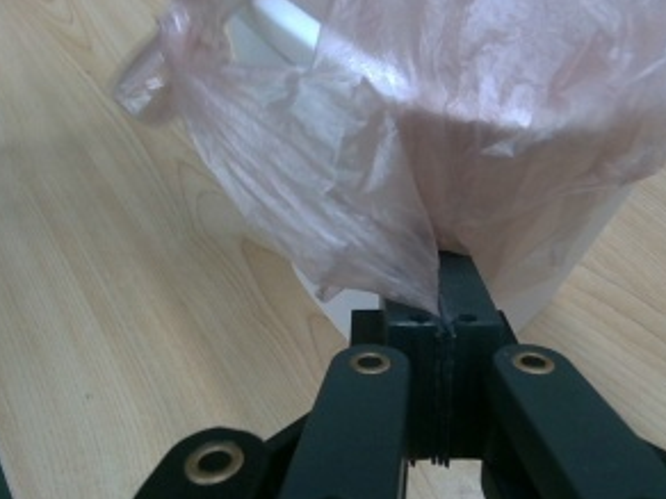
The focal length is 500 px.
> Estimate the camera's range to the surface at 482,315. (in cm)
8.1
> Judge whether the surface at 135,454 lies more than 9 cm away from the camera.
yes
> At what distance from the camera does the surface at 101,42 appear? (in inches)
14.5
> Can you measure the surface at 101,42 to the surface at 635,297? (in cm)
38.4
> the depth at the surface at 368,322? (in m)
0.093
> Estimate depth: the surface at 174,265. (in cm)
25.4
